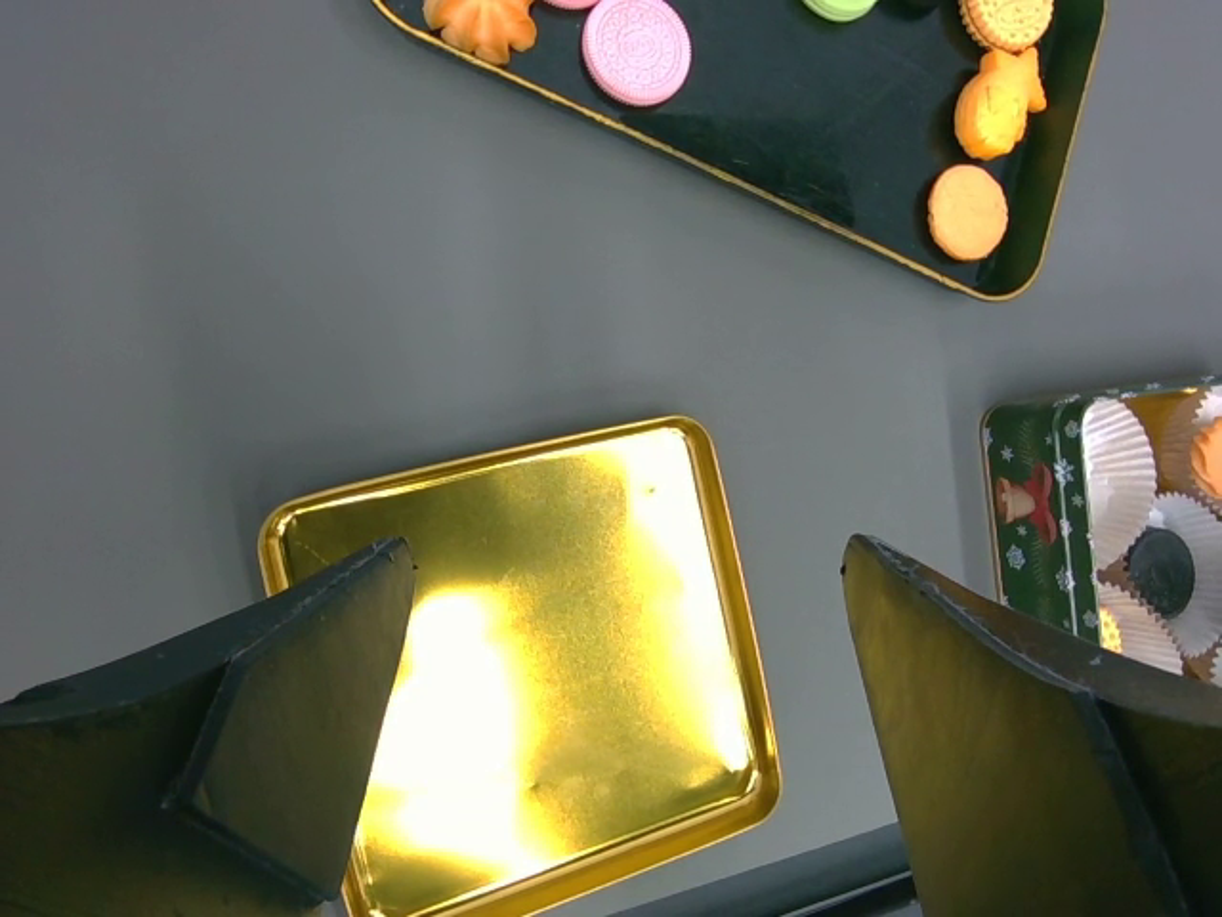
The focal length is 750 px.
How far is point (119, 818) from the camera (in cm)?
6.6
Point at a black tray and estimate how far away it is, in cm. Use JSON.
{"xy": [821, 115], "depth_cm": 32.7}
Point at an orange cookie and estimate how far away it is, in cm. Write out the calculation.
Pixel: (969, 214)
Endpoints: (968, 165), (968, 260)
Span in the image = 260 - 165 = 95 px
Actual span: about 4.4 cm
Depth = focal length * actual span / span in the image = 750 * 4.4 / 95 = 34.7 cm
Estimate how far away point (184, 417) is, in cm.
25.9
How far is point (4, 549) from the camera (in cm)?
24.4
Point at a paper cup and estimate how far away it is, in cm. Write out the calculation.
Pixel: (1117, 457)
Endpoints: (1114, 399), (1126, 551)
Span in the image = sqrt((1126 - 1114)^2 + (551 - 399)^2) = 152 px
Actual span: about 7.1 cm
Depth = focal length * actual span / span in the image = 750 * 7.1 / 152 = 35.0 cm
